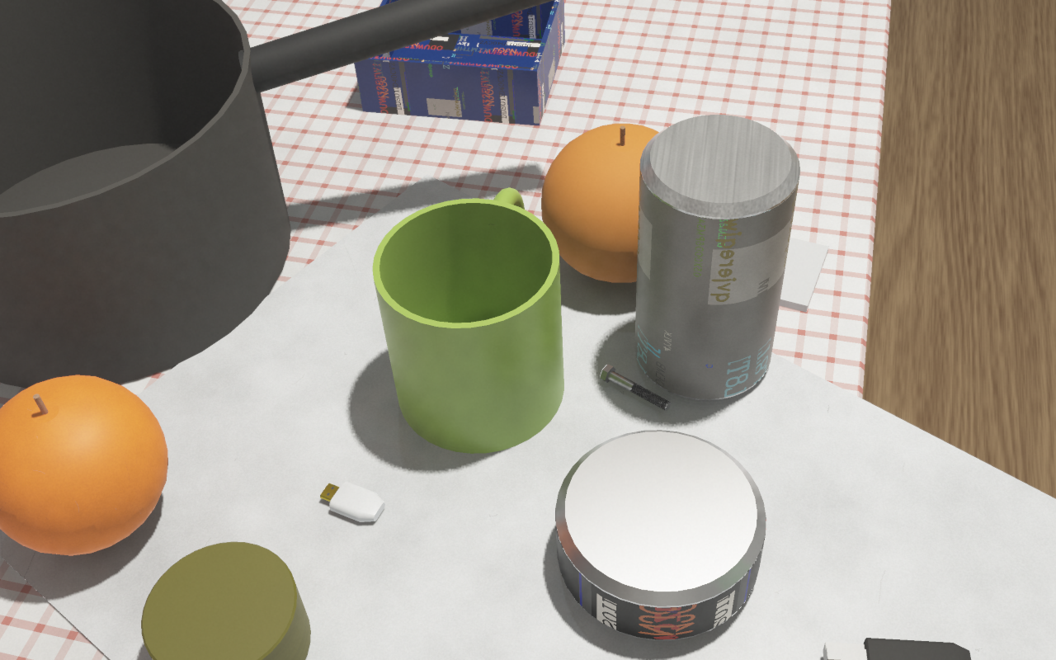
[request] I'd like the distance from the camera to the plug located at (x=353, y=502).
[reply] 511 millimetres.
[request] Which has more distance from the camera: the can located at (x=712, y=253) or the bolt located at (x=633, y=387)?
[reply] The bolt is farther.
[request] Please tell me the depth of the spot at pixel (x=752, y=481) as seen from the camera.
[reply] It's roughly 478 millimetres from the lens.
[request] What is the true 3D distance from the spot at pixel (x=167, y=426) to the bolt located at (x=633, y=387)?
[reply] Looks like 223 millimetres.
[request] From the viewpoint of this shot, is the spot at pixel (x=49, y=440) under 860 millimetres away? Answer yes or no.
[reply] Yes.
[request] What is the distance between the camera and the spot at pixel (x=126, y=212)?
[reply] The spot at pixel (x=126, y=212) sits about 508 millimetres away.
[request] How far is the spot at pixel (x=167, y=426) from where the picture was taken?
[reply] Approximately 554 millimetres.
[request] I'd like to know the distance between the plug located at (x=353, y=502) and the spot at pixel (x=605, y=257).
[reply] Estimated: 168 millimetres.
